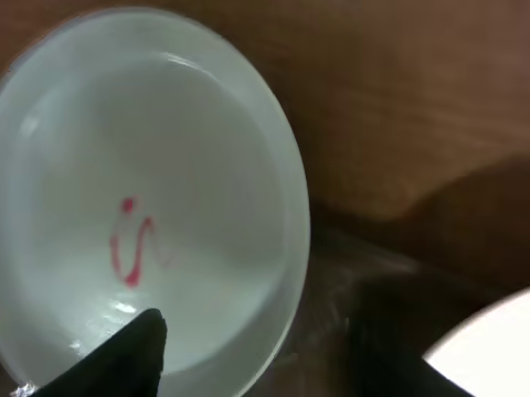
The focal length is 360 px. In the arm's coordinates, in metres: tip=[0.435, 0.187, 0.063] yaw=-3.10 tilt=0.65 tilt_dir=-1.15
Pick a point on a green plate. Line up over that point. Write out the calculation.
Green plate: at (124, 165)
Spot straight below the gripper: (292, 302)
Gap right in the picture ~ -0.084 m
Gap up in the picture ~ 0.065 m
Picture right, in the arm's axes = (cos(yaw), sin(yaw)) = (cos(-3.10), sin(-3.10)) = (-0.999, -0.042)
Picture up, in the arm's axes = (-sin(yaw), cos(yaw)) = (0.042, -0.999)
Move = gap right * picture right + gap up * picture up = -0.084 * (-0.999, -0.042) + 0.065 * (0.042, -0.999) = (0.087, -0.061) m
Target = tip + move = (0.435, 0.187) + (0.087, -0.061) = (0.522, 0.126) m
Length of the move = sqrt(0.087**2 + (-0.061)**2) = 0.106 m
Already lined up (within 0.02 m)? 0.106 >= 0.02, so no
